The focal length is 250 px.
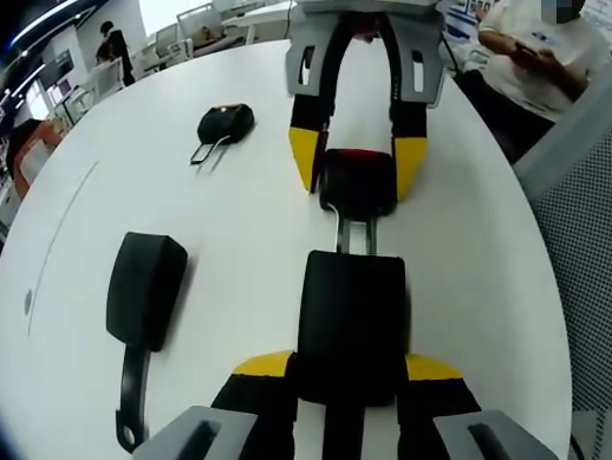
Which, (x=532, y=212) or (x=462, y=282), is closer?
(x=462, y=282)

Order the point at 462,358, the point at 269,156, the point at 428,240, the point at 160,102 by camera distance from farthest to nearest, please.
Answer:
the point at 160,102 > the point at 269,156 > the point at 428,240 > the point at 462,358

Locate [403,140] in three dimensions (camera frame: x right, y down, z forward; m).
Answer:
(0.061, -0.059, 0.146)

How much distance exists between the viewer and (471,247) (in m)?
0.15

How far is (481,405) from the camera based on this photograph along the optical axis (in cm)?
8.9

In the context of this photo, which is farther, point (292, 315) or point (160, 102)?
point (160, 102)

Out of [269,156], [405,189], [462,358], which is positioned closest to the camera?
[462,358]

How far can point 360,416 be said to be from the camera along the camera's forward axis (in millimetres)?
98

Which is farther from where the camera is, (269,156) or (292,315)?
(269,156)

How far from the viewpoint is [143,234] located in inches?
5.85

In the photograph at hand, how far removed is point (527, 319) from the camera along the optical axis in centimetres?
11.0

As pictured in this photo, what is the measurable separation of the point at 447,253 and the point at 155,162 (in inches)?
11.88

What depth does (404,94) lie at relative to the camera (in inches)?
5.14

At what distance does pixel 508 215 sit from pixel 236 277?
0.21 m

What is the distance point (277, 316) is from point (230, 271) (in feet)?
0.14

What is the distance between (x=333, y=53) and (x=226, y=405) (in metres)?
0.19

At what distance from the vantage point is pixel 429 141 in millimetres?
214

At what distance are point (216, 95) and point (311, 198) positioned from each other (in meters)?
0.27

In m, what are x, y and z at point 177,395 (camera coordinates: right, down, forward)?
(-0.082, 0.097, 0.114)

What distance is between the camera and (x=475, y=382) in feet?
0.32

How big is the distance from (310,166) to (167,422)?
198mm

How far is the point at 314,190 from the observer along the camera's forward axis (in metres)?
0.19

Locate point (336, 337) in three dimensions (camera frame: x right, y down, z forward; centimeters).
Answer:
(1.2, 4.5, 9.7)
